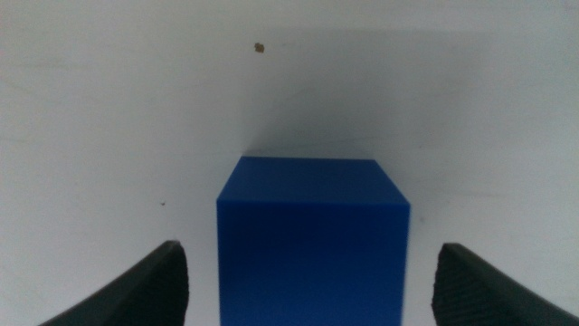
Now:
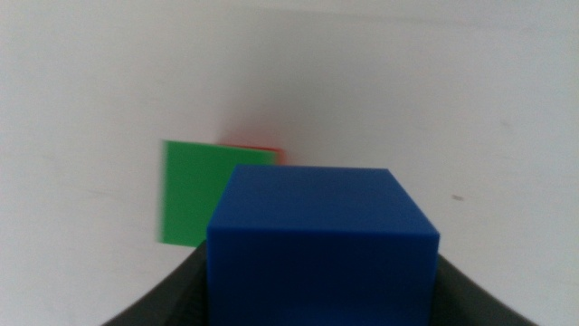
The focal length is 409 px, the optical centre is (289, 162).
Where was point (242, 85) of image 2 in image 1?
out of view
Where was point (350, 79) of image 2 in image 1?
out of view
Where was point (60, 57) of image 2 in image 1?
out of view
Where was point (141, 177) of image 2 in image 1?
out of view
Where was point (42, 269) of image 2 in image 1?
out of view
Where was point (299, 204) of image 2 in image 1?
on the gripper
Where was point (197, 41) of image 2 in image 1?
out of view
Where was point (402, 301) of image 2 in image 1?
on the gripper
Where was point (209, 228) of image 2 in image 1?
on the gripper
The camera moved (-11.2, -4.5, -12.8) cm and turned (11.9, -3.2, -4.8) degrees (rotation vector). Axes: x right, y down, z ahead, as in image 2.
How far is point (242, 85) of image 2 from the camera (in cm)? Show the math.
Same point in image 1: out of view, so can't triangulate
Depth by eye ≈ 26.8 cm
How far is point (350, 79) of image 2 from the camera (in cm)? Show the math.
Same point in image 1: out of view, so can't triangulate
Depth by eye ≈ 26.2 cm
